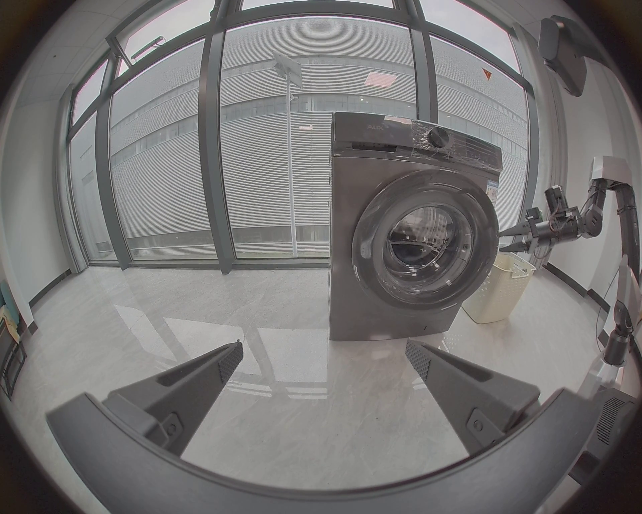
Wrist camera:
- the machine at pixel <415, 228> camera distance: 0.495 m.
- relative depth the spot at pixel <215, 208> wrt the spot at pixel <377, 195>: 0.618 m.
- range the machine at pixel <415, 228> to the spot at pixel <201, 360>: 0.572 m.
- larger camera distance the spot at pixel <201, 360> or the spot at pixel <308, 333>: The spot at pixel <308, 333>.
- farthest of the spot at pixel <238, 266> and the spot at pixel <194, 293>: The spot at pixel <238, 266>.
- true distance the spot at pixel <272, 171> to the spot at pixel <308, 333>: 1.038 m.
- the spot at pixel <272, 171> depth value: 1.103 m.
